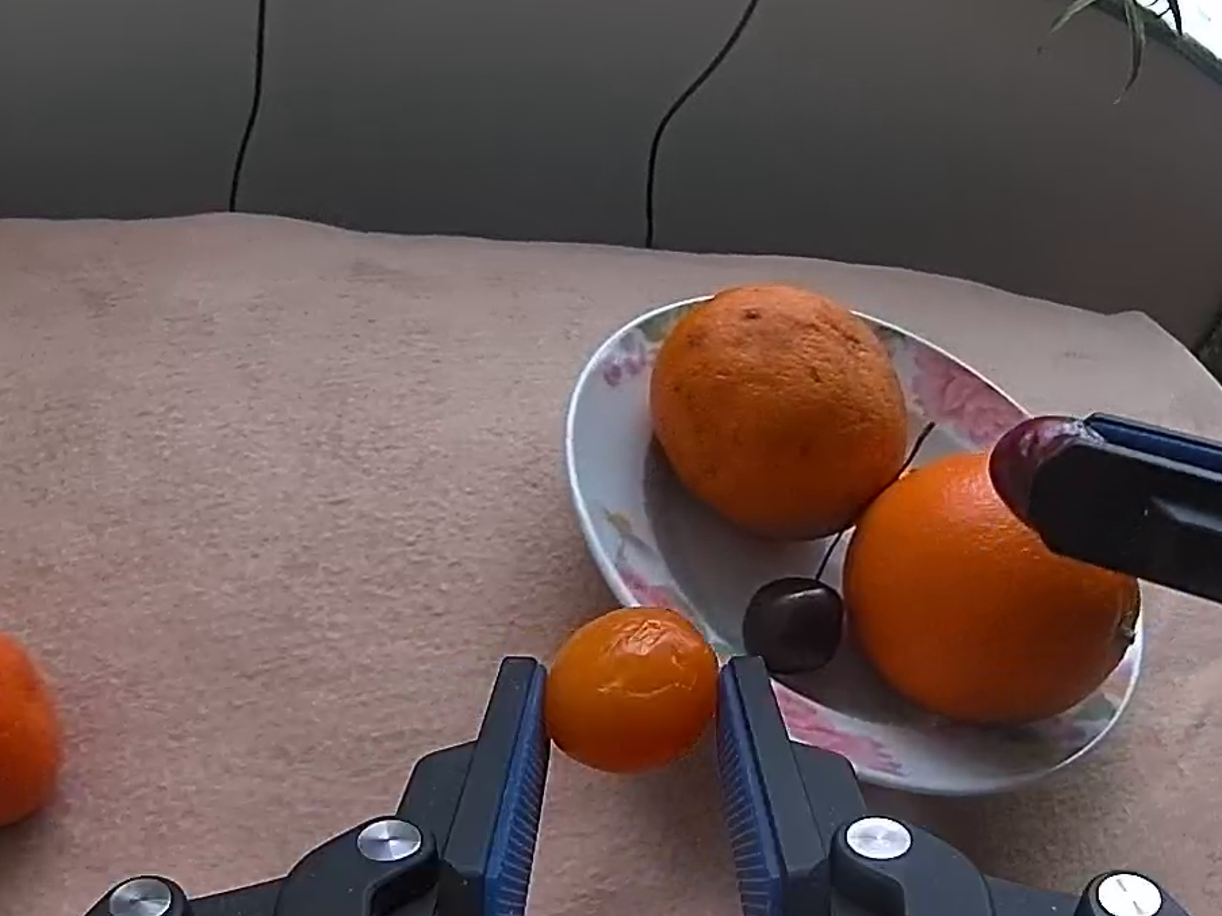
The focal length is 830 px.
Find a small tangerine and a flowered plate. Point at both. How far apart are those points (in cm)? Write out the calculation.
Small tangerine: pixel (631, 690), depth ≈ 11.1 cm
Flowered plate: pixel (922, 762), depth ≈ 16.6 cm
Gap across the image ≈ 7.2 cm
Depth gap = 16.6 − 11.1 = 5.5 cm
Total distance = √(gap across the image² + depth gap²) = √(7.2² + 5.5²) = 9.1 cm
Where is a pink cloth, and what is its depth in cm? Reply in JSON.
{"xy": [218, 437], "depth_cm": 21.2}
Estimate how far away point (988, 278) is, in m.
0.603
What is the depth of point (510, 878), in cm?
8.0
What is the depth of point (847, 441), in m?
0.197
